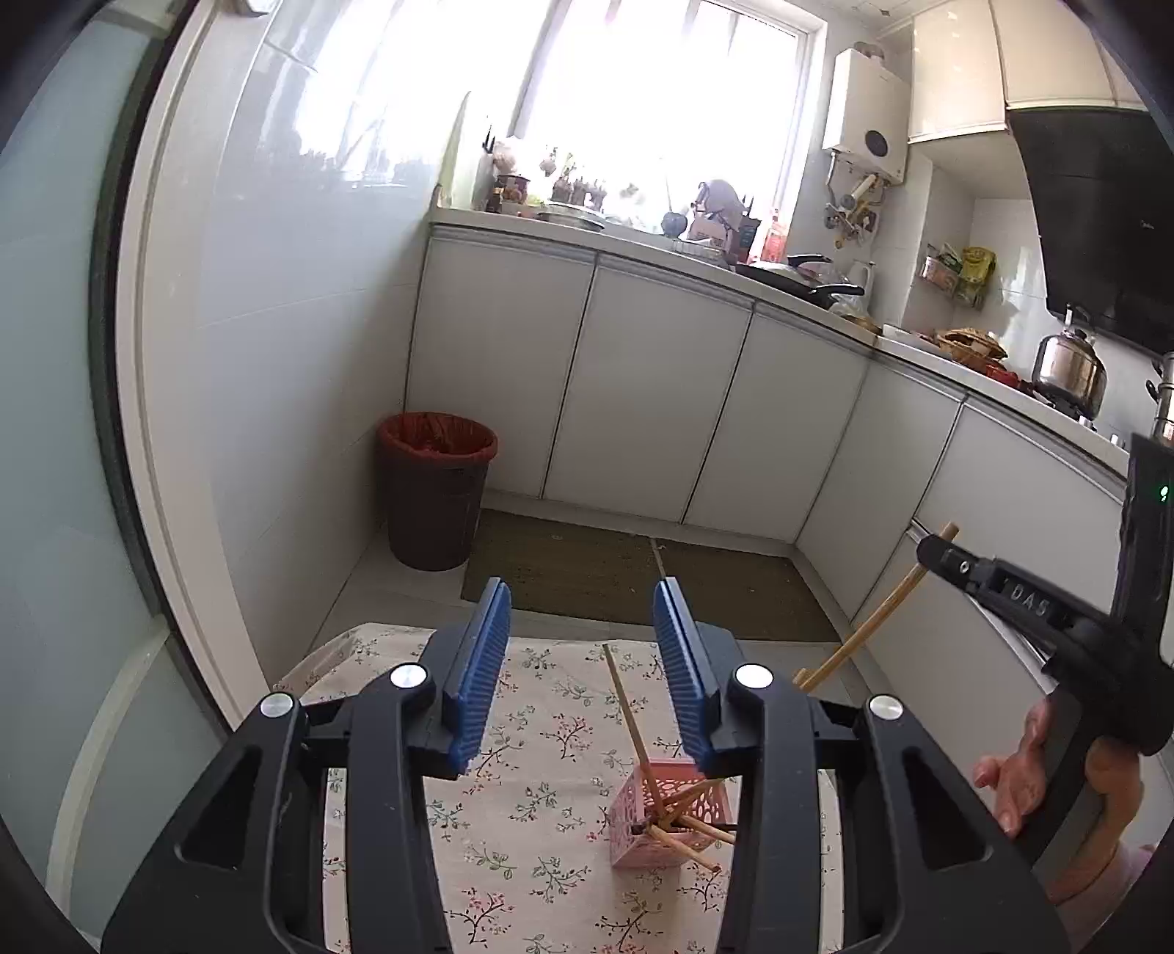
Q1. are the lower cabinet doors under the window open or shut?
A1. all shut

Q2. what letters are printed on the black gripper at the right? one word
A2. DAS

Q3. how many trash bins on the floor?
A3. There is one trash bin on the floor.

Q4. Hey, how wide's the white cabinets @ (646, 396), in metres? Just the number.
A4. 0.393

